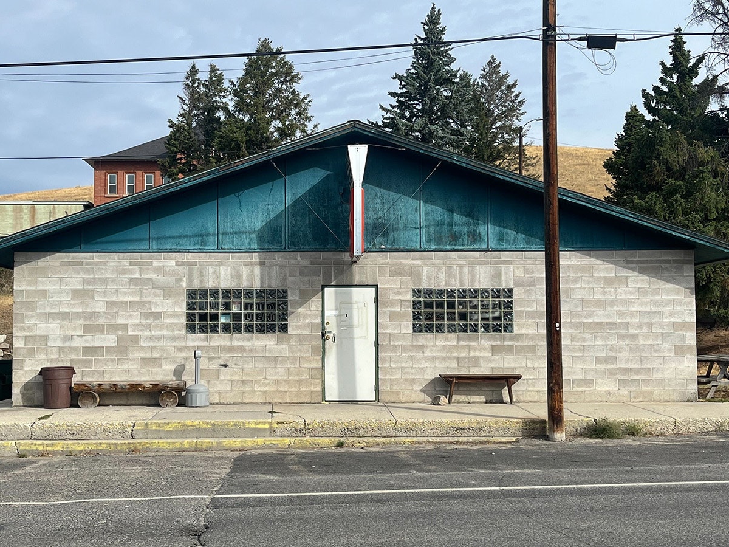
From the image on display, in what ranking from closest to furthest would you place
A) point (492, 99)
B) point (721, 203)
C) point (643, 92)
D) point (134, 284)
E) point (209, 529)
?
point (209, 529) → point (134, 284) → point (721, 203) → point (643, 92) → point (492, 99)

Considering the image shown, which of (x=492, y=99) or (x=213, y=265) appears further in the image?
(x=492, y=99)

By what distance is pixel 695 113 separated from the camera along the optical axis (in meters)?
28.1

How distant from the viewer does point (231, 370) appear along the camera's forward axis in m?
14.9

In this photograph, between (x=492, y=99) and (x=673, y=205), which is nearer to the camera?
(x=673, y=205)

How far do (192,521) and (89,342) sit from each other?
8.61 meters

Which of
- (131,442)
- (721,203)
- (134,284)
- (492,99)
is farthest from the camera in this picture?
(492,99)

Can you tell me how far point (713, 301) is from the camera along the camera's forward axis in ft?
83.7

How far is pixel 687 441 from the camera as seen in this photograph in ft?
40.1

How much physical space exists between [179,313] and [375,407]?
13.6 feet

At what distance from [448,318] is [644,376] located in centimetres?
385

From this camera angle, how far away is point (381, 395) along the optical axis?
1514 centimetres

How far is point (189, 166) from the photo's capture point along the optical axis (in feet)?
144

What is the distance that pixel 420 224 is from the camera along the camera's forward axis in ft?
50.4

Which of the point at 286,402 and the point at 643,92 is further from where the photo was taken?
the point at 643,92

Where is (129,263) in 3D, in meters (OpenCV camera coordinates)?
(-4.50, -0.19, 14.90)

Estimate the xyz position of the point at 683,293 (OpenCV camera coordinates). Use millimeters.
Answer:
(6062, 376, 15429)

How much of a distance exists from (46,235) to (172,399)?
12.8 feet

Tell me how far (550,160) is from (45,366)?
9.78 meters

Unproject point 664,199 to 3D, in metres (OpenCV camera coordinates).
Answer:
(9.79, -2.44, 26.45)

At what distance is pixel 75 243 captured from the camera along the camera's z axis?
14860mm

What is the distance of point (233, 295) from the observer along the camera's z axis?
15.1 metres

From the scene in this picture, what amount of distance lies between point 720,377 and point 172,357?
1126 cm
